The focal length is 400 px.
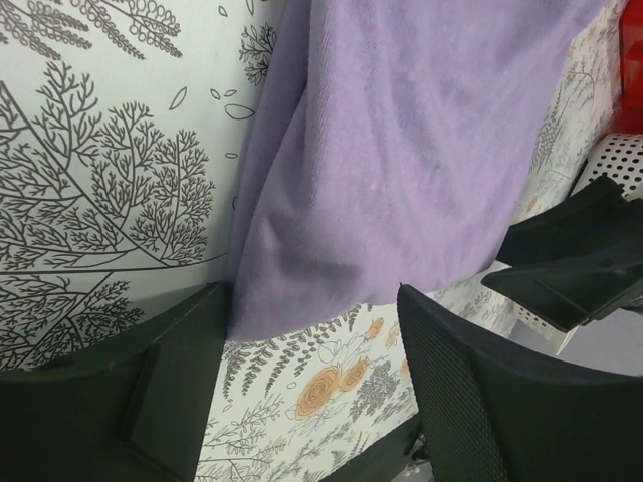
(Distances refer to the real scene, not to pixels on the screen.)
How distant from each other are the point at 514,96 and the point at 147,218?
0.725ft

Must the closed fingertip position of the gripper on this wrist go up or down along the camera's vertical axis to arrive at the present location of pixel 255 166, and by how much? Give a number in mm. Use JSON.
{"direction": "up", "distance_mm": 45}

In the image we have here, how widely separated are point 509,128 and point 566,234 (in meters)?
0.131

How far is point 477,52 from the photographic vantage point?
18.3 cm

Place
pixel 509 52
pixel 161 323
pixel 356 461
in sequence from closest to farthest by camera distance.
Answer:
pixel 161 323, pixel 509 52, pixel 356 461

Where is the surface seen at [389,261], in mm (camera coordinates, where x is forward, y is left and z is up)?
(180, -34, -8)

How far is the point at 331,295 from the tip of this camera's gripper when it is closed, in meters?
0.012

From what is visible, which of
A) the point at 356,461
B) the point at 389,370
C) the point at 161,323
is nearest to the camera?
the point at 161,323

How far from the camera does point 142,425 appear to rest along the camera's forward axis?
76 millimetres

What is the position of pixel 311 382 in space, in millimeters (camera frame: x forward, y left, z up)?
(241, 1, -84)

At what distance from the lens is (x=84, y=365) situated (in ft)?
0.233

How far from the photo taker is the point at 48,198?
96 mm

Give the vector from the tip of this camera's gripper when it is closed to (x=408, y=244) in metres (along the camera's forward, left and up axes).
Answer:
(0.039, -0.047, 0.018)

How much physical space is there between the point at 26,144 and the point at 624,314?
0.882 m

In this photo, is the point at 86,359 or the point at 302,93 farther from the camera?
the point at 302,93

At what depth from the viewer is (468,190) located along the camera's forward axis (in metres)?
0.240

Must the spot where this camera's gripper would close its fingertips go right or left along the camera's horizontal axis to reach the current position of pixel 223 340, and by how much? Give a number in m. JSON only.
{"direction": "left", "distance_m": 0.031}

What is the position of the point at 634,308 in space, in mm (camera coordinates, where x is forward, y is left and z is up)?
(322, -265, -53)

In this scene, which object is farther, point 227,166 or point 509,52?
point 509,52

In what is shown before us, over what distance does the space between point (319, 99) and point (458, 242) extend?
17.8 cm

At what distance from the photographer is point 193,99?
0.112 meters

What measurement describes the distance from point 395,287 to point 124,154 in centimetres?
14.2

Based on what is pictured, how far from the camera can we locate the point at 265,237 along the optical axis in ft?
0.431

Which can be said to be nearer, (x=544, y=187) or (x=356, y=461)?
(x=356, y=461)

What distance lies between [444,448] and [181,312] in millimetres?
75

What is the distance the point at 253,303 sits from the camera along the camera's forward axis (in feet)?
0.465

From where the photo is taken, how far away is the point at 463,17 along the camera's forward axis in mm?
167
